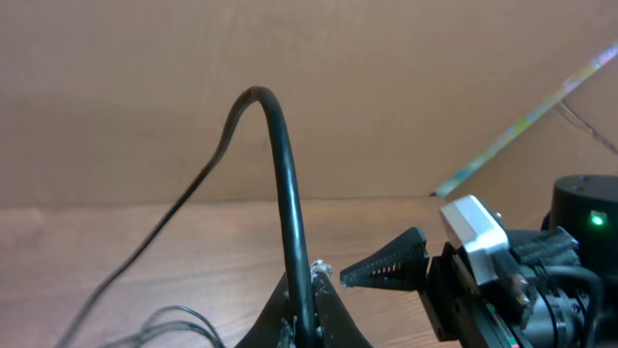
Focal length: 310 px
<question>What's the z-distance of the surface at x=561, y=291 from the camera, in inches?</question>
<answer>approx. 8.2 in</answer>
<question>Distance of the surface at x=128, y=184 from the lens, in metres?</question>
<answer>approx. 0.597 m</answer>
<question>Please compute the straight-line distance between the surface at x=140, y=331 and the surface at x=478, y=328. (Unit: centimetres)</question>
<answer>approx. 51.5 cm</answer>
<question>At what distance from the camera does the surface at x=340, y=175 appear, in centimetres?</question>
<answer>approx. 80.7 cm</answer>
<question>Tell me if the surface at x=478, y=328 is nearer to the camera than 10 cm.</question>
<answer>no</answer>
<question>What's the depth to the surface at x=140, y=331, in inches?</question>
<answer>approx. 19.9 in</answer>
